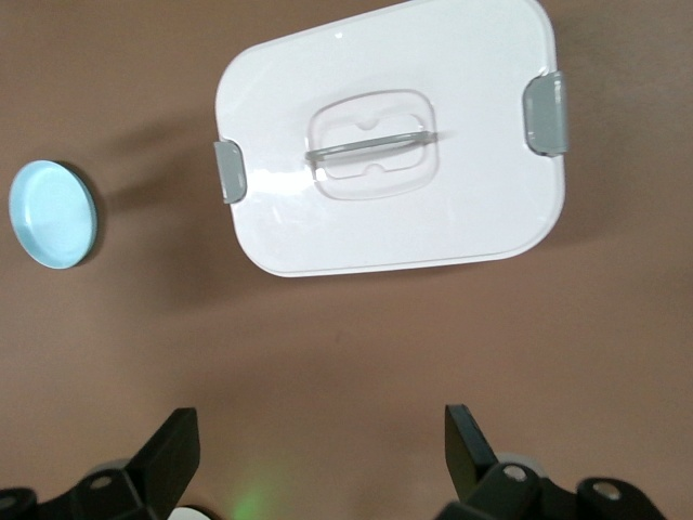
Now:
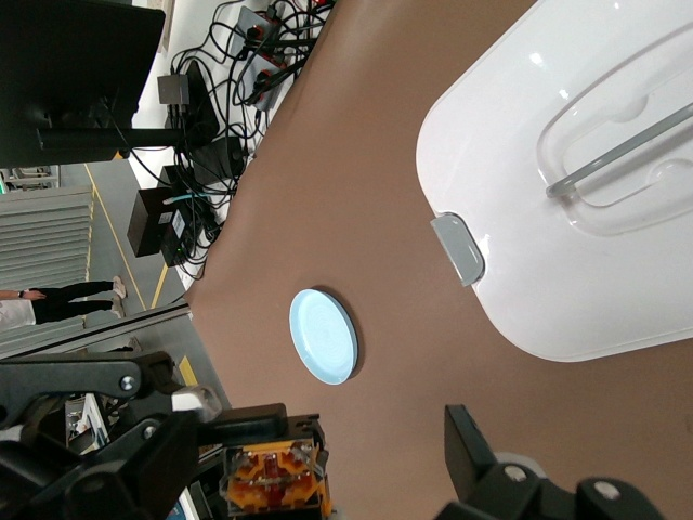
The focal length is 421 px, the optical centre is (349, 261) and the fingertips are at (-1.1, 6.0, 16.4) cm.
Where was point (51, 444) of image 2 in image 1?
out of view
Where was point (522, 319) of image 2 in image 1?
[260, 239]
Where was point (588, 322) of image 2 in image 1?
[302, 251]
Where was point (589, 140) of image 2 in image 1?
[341, 131]
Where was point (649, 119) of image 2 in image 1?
[374, 134]
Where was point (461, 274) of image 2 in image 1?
[226, 193]
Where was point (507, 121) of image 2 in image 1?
[297, 92]
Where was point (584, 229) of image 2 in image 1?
[319, 188]
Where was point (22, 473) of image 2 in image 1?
out of view
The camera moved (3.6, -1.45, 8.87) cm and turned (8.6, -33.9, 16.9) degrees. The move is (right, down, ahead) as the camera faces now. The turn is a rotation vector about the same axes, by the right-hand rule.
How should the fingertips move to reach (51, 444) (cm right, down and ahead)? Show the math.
Match in image 1: out of view, so can't triangulate
Depth ~ 20.3 cm
Right of the camera ~ -14.6 cm
Down from the camera ~ 9.0 cm
Offset = (right, down, depth) - fingertips = (-14.6, 9.0, 20.3) - (-1.1, 6.0, 16.4) = (-13.5, 3.0, 3.9) cm
Would the fingertips close on that exact spot? no
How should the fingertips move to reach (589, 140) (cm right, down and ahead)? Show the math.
Match in image 1: (341, 131)
Lens distortion: small, but there's too little parallax to triangulate reliably
Depth ~ 27.5 cm
Right of the camera ~ 15.9 cm
Down from the camera ~ -8.0 cm
Offset = (right, down, depth) - fingertips = (15.9, -8.0, 27.5) - (-1.1, 6.0, 16.4) = (17.0, -14.0, 11.1) cm
Would the fingertips close on that exact spot? no
